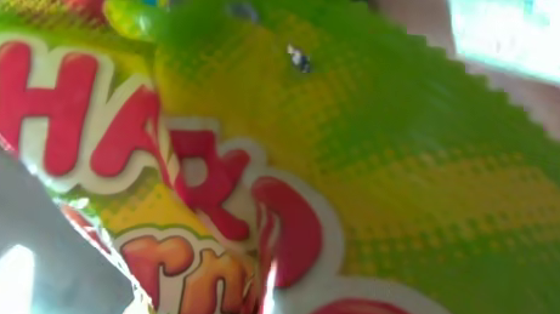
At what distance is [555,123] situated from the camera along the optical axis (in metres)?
0.25

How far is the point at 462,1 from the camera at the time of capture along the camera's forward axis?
20.6cm

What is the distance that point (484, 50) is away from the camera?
211 millimetres

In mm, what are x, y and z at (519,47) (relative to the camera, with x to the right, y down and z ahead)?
(108, -50, 185)

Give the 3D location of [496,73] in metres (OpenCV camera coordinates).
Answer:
(0.145, -0.057, 0.274)

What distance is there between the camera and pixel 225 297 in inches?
2.88

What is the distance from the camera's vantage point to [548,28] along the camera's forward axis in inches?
6.42

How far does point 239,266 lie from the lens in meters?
0.08

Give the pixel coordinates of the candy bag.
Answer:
[264, 161]

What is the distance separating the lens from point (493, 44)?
20.1 centimetres

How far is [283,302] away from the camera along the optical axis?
0.07 m
